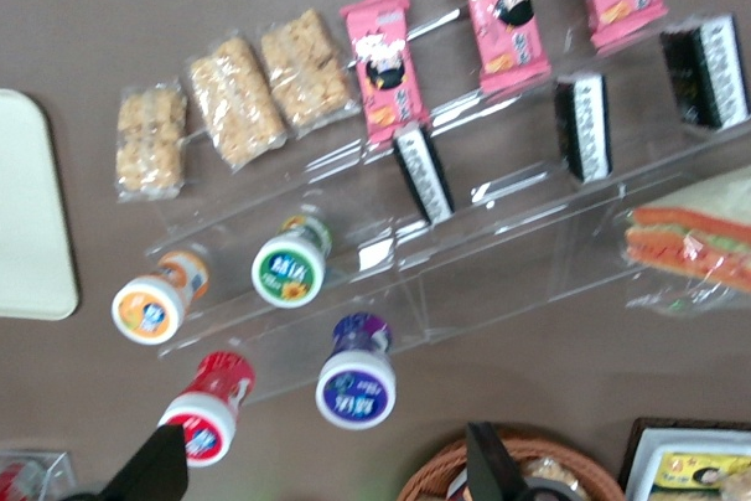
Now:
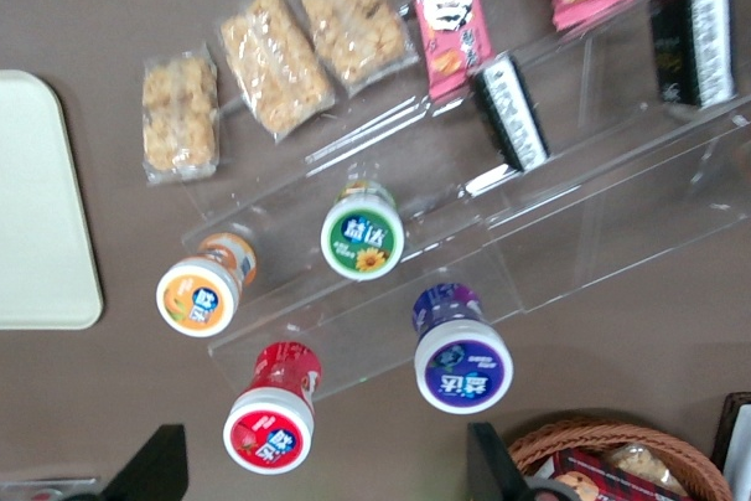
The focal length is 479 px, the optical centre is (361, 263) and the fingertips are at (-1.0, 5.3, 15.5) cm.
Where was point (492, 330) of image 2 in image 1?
[384, 361]
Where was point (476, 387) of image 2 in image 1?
[364, 409]
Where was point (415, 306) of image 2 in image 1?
[334, 330]
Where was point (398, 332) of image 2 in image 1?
[324, 349]
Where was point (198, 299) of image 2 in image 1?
[148, 313]
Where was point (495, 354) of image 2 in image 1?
[380, 382]
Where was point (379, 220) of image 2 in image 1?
[301, 259]
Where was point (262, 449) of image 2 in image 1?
[189, 445]
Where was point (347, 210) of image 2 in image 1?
[274, 248]
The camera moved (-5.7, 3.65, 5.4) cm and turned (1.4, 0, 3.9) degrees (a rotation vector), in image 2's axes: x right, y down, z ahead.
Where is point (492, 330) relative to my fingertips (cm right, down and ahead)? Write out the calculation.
Match in image 1: (384, 361)
Lens distortion: small
Corrected for the turn = (384, 361) rotated by (-1.4, 0, -3.9) degrees = (391, 371)
Parallax in x = 391 - 492 = -101 px
Pixels from centre = 391 - 361 = 30 px
Depth = (focal length · move right - pixels from centre · move ahead) / parallax = (479 · (-5.7) - 30 · 5.4) / (-101) = (-2730.3 - 162) / (-101) = -2892.3 / (-101) = 28.6 cm
Right of the camera = (x - centre x) · depth / focal length = (492 - 361) · 28.6 / 479 = 7.8 cm
Down from the camera = (y - centre y) · depth / focal length = (330 - 263) · 28.6 / 479 = 4.0 cm
From the fingertips = (right, down, depth) - fingertips = (7.8, 4.0, 28.6) - (-1.0, 5.3, 15.5) = (8.8, -1.3, 13.1) cm
Is that point where the fingertips would close? no
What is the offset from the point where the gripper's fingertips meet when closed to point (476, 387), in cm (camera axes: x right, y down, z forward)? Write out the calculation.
Match in image 1: (364, 409)
Lens distortion: small
Corrected for the turn = (364, 409) rotated by (-1.4, 0, -3.9) degrees = (374, 421)
Parallax in x = 374 - 476 = -102 px
Pixels from centre = 374 - 361 = 13 px
Depth = (focal length · move right - pixels from centre · move ahead) / parallax = (479 · (-5.7) - 13 · 5.4) / (-102) = (-2730.3 - 70.2) / (-102) = -2800.5 / (-102) = 27.5 cm
Right of the camera = (x - centre x) · depth / focal length = (476 - 361) · 27.5 / 479 = 6.6 cm
Down from the camera = (y - centre y) · depth / focal length = (387 - 263) · 27.5 / 479 = 7.1 cm
From the fingertips = (right, down, depth) - fingertips = (6.6, 7.1, 27.5) - (-1.0, 5.3, 15.5) = (7.6, 1.8, 12.0) cm
Is that point where the fingertips would close? no
